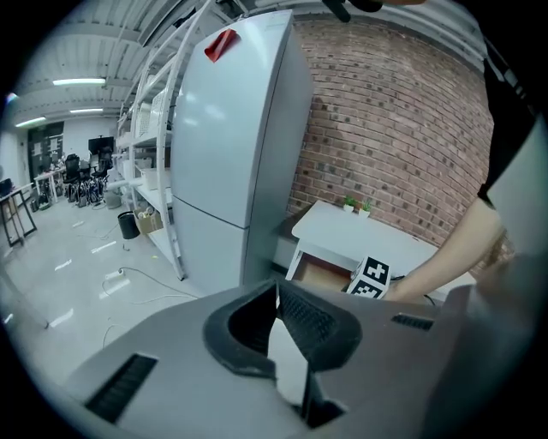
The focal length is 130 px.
**Could you work out the distance between the spot at <314, 153> and the spot at <175, 194>, in centimeters? Use a full sentence.**
Measured in 3D, the distance from the spot at <314, 153> to the spot at <175, 194> is 86.3 cm.

**Of the spot at <378, 265> and the spot at <358, 184>, which lies nearer to the camera? Use a full sentence.**
Of the spot at <358, 184> and the spot at <378, 265>, the one nearer the lens is the spot at <378, 265>.

**Estimate the distance that separates the spot at <273, 250> and the spot at <378, 265>. In centimeters, please. Use a full sentence.**
The actual distance between the spot at <273, 250> and the spot at <378, 265> is close to 81.6 cm.

